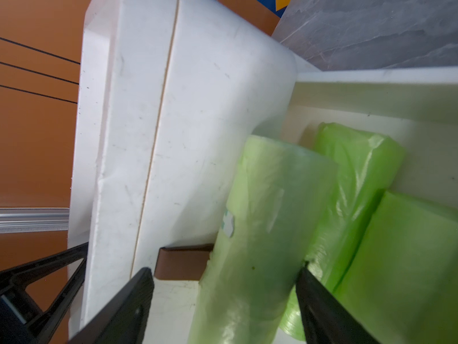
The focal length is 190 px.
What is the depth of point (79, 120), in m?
0.224
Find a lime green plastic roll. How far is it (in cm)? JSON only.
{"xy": [282, 187], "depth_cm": 8.1}
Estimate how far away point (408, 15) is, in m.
0.196
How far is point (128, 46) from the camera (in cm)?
7.4
